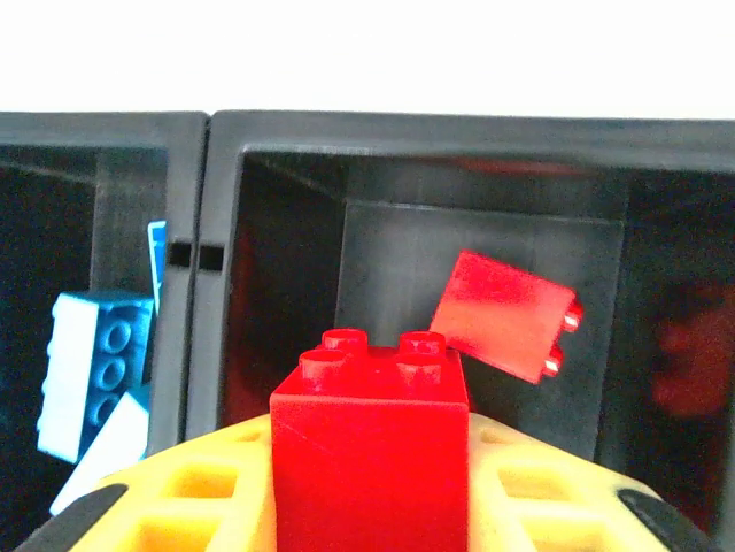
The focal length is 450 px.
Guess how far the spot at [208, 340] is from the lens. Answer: 10.7 cm
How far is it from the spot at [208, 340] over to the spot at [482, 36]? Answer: 13.9 cm
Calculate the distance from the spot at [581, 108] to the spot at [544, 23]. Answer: 3.3 cm
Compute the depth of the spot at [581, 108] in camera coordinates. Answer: 15.2 cm
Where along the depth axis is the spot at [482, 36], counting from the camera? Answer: 16.0 cm
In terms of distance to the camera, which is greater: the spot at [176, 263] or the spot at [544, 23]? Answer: The spot at [544, 23]
